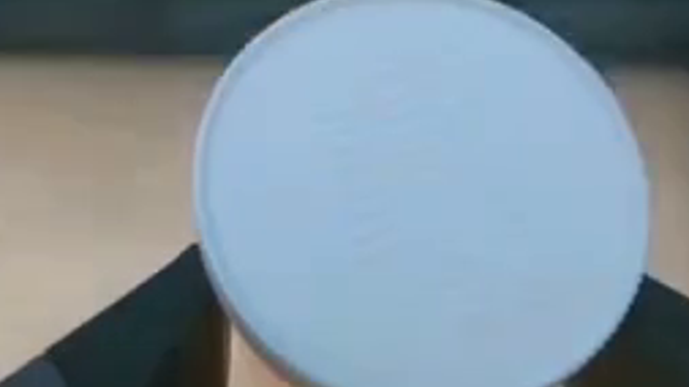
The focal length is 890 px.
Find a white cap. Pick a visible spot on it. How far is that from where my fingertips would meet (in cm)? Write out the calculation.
Where the fingertips would meet: at (390, 302), depth ≈ 10.9 cm
White cap: at (423, 183), depth ≈ 8.4 cm
Ahead = object depth - fingertip depth = 8.4 - 10.9 = -2.5 cm
Right of the fingertips ≈ 0.1 cm
Down from the fingertips ≈ -1.5 cm
Total distance = √(ahead² + right² + down²) = √((-2.5)² + 0.1² + (-1.5)²) = 2.9 cm
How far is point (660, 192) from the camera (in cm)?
20.6
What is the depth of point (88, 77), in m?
0.230
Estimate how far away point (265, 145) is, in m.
0.084
